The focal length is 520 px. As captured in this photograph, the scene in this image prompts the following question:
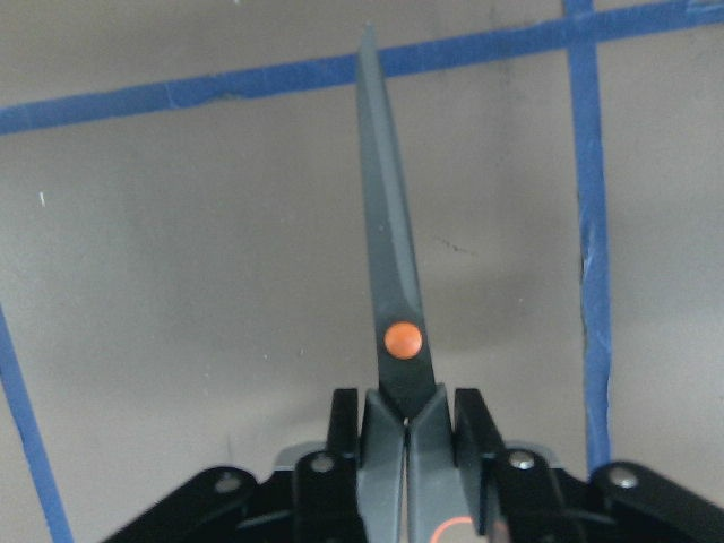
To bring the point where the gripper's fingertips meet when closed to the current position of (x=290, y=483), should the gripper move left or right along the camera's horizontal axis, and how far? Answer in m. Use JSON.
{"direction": "left", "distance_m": 0.029}

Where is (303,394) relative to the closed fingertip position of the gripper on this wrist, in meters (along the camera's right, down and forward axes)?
(-0.037, -0.009, 0.049)

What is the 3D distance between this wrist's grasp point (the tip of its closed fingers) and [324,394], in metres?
0.057

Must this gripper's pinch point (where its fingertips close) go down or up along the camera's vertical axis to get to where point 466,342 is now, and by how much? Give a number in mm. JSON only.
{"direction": "up", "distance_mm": 31}

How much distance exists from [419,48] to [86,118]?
0.123 meters

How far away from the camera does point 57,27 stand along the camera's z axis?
7.27 inches

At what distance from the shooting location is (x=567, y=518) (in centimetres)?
8.9

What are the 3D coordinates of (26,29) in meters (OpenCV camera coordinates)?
(-0.121, -0.086, 0.185)

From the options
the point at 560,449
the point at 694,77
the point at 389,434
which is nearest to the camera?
the point at 389,434

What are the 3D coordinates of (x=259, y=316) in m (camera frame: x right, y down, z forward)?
(-0.042, 0.018, 0.204)

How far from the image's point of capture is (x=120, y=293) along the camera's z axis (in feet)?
0.667

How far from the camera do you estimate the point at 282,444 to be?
0.700ft

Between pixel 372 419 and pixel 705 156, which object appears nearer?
pixel 372 419

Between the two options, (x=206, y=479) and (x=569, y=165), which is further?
(x=569, y=165)

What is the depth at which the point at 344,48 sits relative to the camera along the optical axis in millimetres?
184

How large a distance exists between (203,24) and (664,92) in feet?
0.540

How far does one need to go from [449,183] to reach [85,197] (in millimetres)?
136

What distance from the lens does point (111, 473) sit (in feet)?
0.712

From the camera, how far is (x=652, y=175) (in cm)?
19.0

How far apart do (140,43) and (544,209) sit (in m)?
0.157

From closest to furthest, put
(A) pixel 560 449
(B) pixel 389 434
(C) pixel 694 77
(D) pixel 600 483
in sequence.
(D) pixel 600 483, (B) pixel 389 434, (C) pixel 694 77, (A) pixel 560 449

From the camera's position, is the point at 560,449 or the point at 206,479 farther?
the point at 560,449

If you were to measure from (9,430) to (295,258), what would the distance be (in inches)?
5.53

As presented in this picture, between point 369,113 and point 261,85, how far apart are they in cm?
5.5

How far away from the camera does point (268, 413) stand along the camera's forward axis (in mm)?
211

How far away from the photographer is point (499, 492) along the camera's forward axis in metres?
0.105

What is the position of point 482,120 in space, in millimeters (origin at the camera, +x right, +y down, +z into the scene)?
(41, -54, 188)
